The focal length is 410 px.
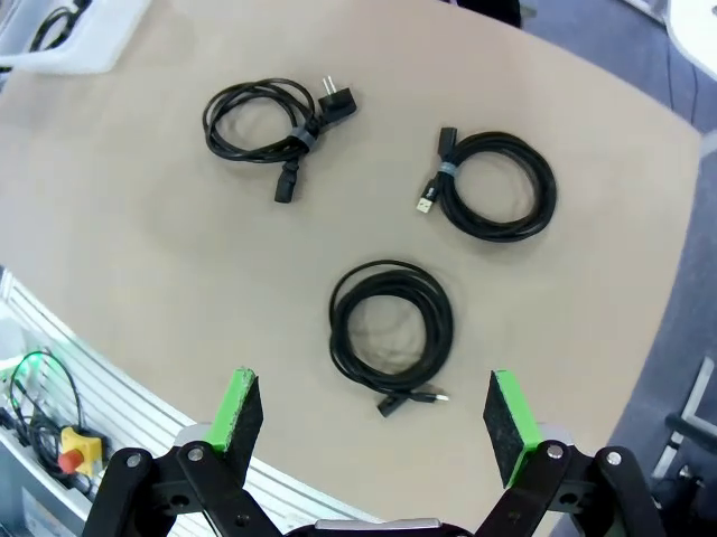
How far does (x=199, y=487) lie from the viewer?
0.261 ft

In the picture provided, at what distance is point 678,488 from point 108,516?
1897 millimetres

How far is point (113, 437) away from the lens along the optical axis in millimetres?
626

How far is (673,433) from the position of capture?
1.140m

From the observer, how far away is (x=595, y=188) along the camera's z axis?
388 millimetres

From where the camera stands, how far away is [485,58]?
1.344ft

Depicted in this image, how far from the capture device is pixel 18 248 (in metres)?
0.500

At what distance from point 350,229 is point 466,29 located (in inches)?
11.28

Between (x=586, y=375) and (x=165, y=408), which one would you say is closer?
(x=586, y=375)

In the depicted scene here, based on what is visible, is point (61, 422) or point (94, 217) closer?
point (94, 217)

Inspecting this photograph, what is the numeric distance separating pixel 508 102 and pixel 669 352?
4.353 ft

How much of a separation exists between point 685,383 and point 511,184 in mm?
1409

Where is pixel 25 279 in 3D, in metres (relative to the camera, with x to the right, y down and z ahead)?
(-0.540, 0.002, 0.494)

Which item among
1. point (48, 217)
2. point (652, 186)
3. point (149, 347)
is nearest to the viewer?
point (652, 186)

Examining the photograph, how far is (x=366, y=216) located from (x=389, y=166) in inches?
2.36

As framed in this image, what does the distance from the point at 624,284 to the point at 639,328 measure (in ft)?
0.176

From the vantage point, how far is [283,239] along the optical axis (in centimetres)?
43.3

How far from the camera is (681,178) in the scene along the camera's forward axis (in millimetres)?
371

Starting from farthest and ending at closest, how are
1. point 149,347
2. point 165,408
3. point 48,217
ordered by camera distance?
point 165,408
point 48,217
point 149,347

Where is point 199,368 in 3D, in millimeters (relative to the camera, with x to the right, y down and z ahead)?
(-187, 107, 442)

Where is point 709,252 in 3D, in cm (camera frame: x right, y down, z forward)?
(136.0, -9.9, 114.2)

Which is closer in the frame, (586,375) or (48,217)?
(586,375)

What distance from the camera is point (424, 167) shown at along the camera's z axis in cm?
41.5
